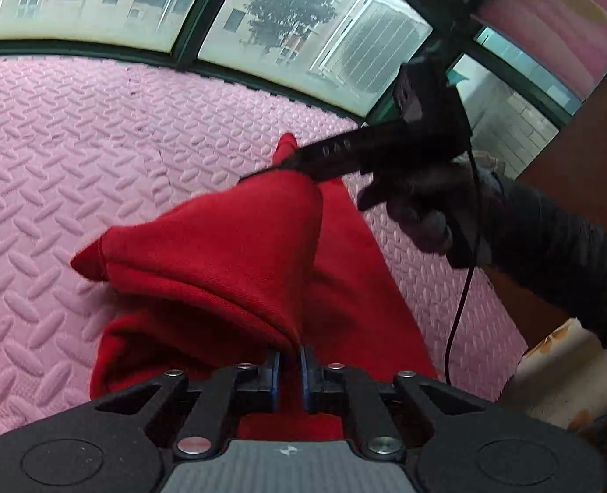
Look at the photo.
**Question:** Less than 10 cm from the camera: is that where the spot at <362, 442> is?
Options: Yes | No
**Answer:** Yes

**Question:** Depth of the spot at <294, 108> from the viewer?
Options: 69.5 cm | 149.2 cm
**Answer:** 69.5 cm

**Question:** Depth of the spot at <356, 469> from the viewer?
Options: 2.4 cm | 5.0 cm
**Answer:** 5.0 cm

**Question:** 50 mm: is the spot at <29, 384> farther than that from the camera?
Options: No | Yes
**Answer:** Yes

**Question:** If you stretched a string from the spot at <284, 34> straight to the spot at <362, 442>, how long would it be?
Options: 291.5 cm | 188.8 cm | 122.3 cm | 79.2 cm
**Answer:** 79.2 cm

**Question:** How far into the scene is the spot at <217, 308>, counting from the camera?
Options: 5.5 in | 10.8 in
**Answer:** 5.5 in

